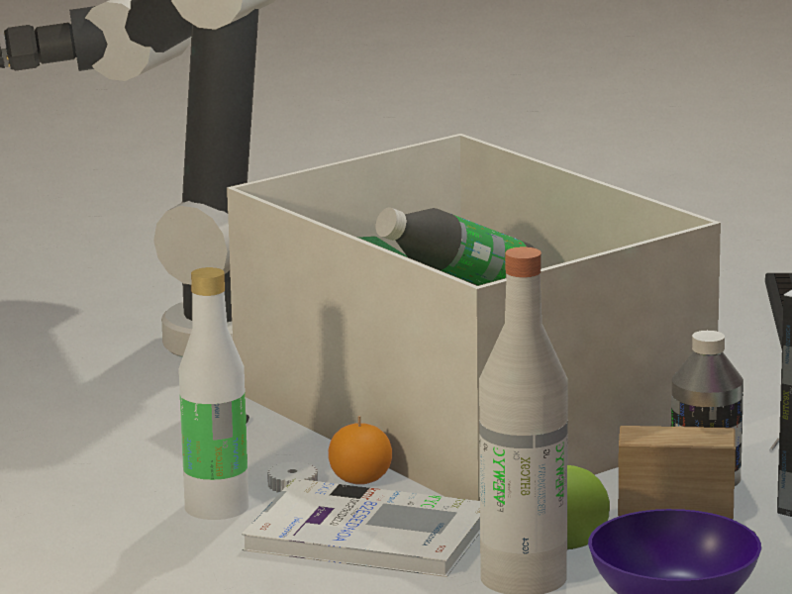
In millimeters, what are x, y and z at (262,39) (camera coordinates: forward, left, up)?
(4337, 201, 389)

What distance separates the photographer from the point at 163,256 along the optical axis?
303.2 centimetres

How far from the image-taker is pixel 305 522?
2605 millimetres

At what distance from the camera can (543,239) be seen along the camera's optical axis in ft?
9.756

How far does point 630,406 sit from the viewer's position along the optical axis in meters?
2.744

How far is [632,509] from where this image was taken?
264.0cm

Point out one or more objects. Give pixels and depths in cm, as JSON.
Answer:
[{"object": "bottle", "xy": [449, 244], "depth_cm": 283.1}, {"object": "bowl", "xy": [674, 552], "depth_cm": 252.4}]

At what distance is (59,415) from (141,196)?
2.412 ft

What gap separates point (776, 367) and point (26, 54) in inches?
34.23

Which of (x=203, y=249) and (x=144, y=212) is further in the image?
(x=144, y=212)

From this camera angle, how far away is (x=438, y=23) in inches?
173.72

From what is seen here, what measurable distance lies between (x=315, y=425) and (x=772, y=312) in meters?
0.588

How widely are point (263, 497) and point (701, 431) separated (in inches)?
16.31

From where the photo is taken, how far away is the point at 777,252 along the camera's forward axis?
3352 millimetres

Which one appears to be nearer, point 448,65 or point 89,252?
point 89,252

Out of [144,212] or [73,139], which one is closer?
[144,212]

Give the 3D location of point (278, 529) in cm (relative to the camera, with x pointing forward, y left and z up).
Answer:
(259.1, 10.6, -20.9)

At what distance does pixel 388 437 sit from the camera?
275.0cm
